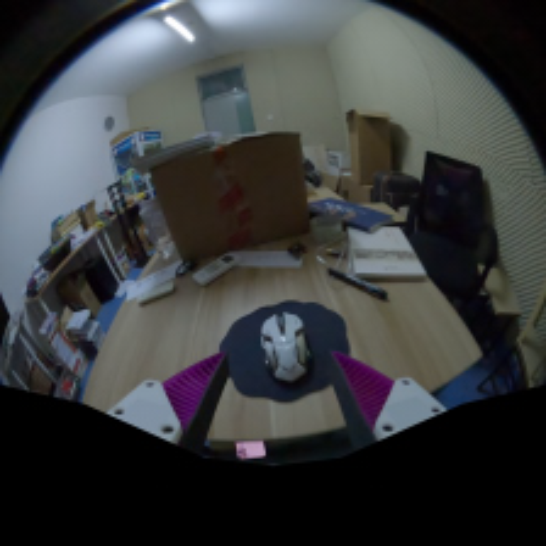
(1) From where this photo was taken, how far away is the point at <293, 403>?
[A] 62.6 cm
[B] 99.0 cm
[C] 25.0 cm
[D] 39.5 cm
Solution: C
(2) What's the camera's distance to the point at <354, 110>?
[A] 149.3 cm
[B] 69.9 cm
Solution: A
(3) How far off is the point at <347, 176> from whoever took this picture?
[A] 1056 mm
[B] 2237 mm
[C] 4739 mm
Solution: B
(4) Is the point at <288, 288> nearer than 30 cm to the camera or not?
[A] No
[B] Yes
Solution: A
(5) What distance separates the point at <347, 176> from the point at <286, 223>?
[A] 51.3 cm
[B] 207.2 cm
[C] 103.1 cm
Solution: B
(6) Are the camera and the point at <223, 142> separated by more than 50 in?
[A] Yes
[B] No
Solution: B
